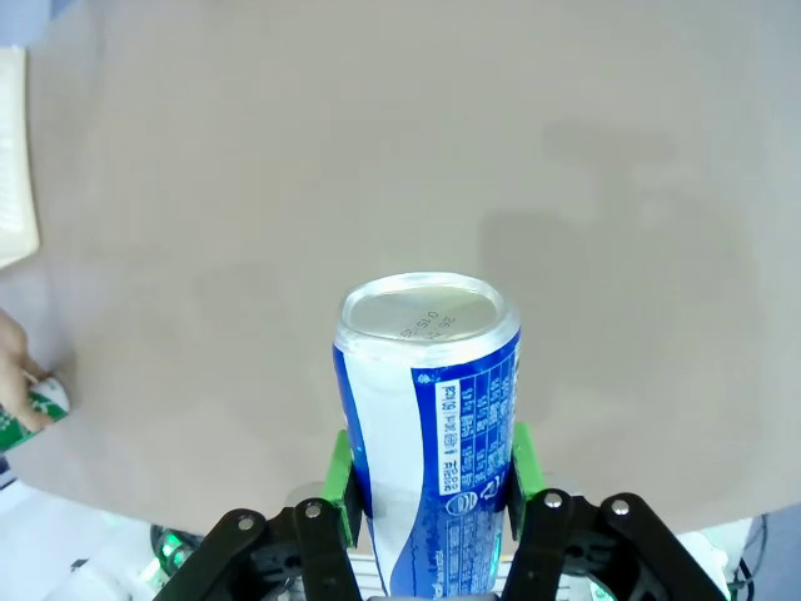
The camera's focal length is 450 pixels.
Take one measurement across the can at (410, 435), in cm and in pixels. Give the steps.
Actual size ~ 4.0 cm
Endpoints: (349, 435), (511, 435)
Size in pixels = 511 - 349 = 162 px
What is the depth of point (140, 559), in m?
0.56
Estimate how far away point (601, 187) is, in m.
0.24
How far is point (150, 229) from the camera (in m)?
0.32
